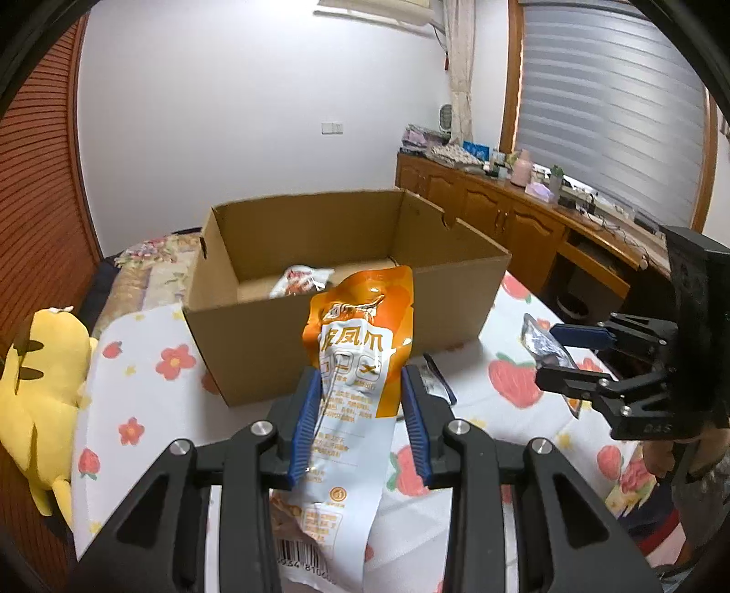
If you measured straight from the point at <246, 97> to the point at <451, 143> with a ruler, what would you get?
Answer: 152 cm
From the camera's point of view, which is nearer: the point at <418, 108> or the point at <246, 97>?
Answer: the point at <246, 97>
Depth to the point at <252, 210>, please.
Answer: 35 cm
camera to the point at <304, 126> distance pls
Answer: 169 cm
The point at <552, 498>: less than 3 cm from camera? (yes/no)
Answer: no
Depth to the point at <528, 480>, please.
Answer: 6 cm
